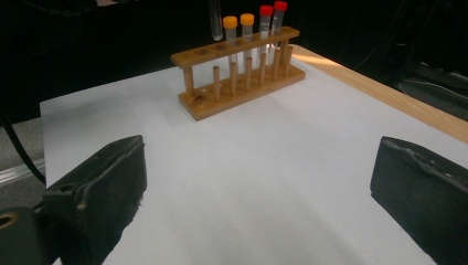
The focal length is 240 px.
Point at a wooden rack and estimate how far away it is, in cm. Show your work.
Position in the image: (205, 101)
Edge pixels: (233, 46), (248, 100)
Size in the image = sqrt((248 - 233)**2 + (100 - 46)**2) = 56 px
Actual size ~ 9.1 cm
Distance = focal length * actual size / size in the image = 240 * 9.1 / 56 = 39.0 cm
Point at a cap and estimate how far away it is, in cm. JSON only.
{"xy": [247, 19], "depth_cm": 37.2}
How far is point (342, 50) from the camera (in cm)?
146.3
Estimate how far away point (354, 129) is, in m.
0.358
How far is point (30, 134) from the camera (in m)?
1.258
